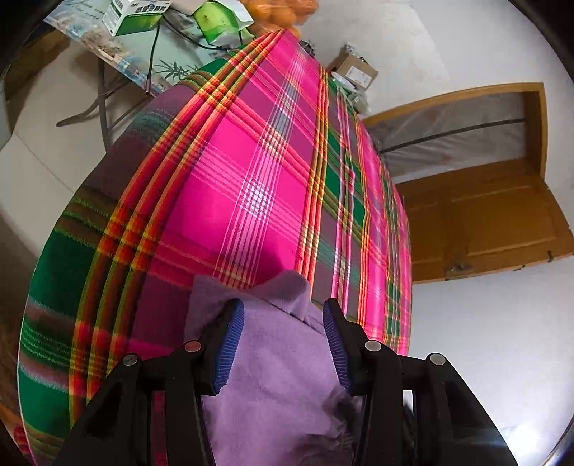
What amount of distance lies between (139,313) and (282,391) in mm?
107

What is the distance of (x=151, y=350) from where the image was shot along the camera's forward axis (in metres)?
0.091

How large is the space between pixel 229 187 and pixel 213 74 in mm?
110

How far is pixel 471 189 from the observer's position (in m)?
1.244

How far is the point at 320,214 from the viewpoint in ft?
0.775

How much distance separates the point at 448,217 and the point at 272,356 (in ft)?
5.490

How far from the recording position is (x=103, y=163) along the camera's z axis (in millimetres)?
82

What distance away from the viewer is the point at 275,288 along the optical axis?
14.3 centimetres

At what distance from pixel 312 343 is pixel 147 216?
0.142 m

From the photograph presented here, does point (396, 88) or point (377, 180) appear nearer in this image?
point (377, 180)

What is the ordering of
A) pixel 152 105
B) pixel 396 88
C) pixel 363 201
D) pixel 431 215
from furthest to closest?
pixel 431 215, pixel 396 88, pixel 363 201, pixel 152 105

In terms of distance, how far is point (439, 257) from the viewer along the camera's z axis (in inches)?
46.23

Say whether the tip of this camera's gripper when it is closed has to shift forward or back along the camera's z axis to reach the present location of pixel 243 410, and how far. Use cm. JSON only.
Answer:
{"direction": "back", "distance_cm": 2.1}

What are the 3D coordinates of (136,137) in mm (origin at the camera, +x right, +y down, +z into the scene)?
(-87, -64, 96)

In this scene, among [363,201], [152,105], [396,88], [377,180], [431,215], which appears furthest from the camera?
[431,215]

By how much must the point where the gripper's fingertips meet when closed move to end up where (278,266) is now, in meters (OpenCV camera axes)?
(-0.005, -0.019, 0.043)

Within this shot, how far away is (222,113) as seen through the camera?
0.148m

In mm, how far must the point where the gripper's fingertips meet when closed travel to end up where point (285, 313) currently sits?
18

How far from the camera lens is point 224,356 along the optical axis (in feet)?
0.254

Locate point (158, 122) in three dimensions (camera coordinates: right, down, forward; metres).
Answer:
(-0.080, -0.078, 0.107)

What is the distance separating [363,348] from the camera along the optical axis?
7.4cm

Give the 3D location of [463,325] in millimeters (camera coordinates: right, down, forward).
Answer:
(1147, 514, 1015)

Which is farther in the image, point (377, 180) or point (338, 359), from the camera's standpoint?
point (377, 180)

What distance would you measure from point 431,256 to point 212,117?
1.491 meters

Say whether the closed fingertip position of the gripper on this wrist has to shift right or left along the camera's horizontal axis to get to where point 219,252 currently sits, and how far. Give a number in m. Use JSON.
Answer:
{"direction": "left", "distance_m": 0.041}

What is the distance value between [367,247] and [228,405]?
293mm

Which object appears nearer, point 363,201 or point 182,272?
point 182,272
